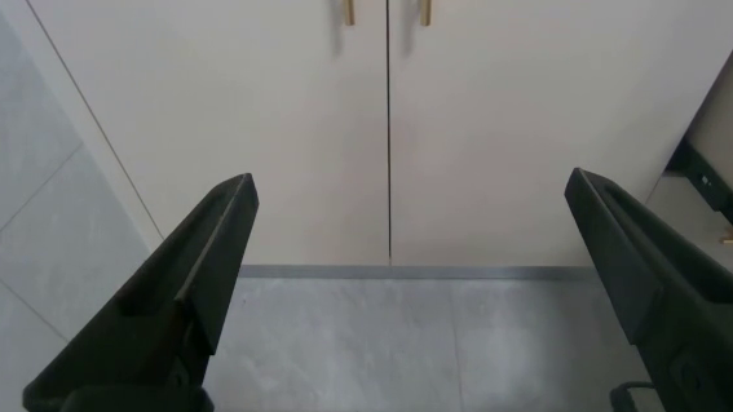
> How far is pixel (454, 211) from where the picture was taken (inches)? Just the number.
26.9
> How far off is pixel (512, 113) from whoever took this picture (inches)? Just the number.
21.5
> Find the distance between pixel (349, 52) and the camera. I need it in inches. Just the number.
19.7
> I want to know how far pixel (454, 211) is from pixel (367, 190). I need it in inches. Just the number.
5.8
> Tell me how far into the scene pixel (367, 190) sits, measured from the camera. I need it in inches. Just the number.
26.0
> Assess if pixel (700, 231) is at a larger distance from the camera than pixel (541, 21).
yep
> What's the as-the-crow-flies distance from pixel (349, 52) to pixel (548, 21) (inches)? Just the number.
9.0
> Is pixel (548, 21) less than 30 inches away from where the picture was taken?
yep
